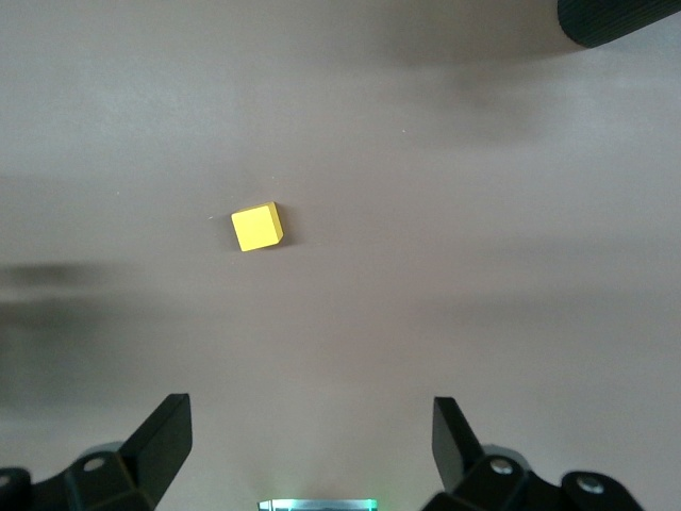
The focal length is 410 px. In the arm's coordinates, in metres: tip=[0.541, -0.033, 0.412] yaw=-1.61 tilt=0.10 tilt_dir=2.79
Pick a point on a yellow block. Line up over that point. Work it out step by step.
Yellow block: pixel (256, 227)
Going straight down, the gripper lands at: (341, 237)
Offset right in the image ≈ -0.104 m
Offset up in the image ≈ 0.022 m
Image right, in the arm's axes = (cos(yaw), sin(yaw)) = (cos(-1.61), sin(-1.61)) = (-0.039, -0.999)
Image up, in the arm's axes = (-sin(yaw), cos(yaw)) = (0.999, -0.039)
Move = offset right · image right + offset up · image up = -0.104 · (-0.039, -0.999) + 0.022 · (0.999, -0.039) = (0.026, 0.103) m
Target = tip + move = (0.541, -0.033) + (0.026, 0.103) = (0.567, 0.070) m
Length of the move = √(0.026² + 0.103²) = 0.106 m
Lined up to begin with (within 0.02 m)? 0.106 ≥ 0.02, so no
